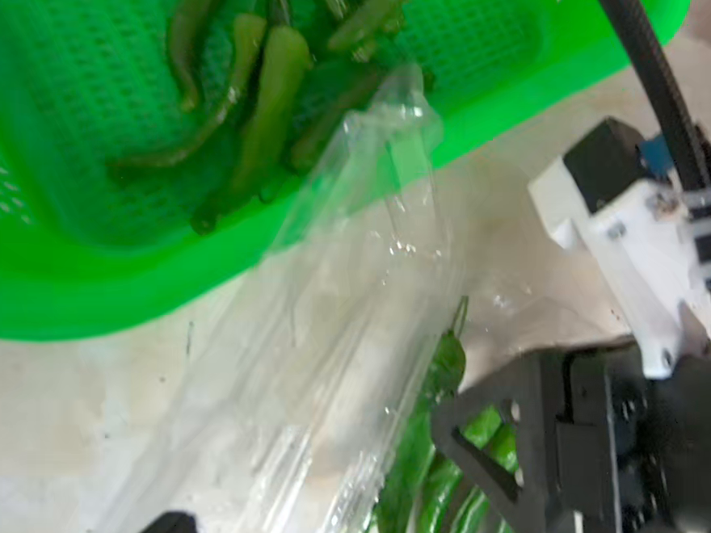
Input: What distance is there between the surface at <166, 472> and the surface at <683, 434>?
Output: ~22.1 cm
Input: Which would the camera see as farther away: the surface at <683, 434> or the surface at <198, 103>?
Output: the surface at <198, 103>
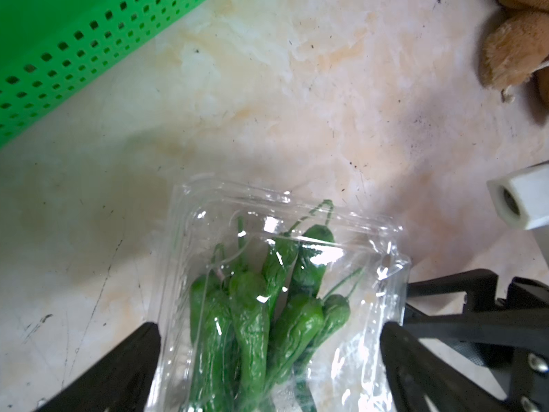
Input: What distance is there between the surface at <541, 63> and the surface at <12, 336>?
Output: ~46.8 cm
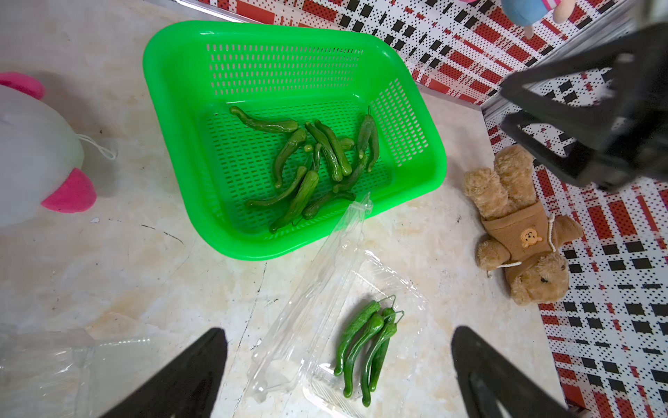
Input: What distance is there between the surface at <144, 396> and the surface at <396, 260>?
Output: ~38.3 cm
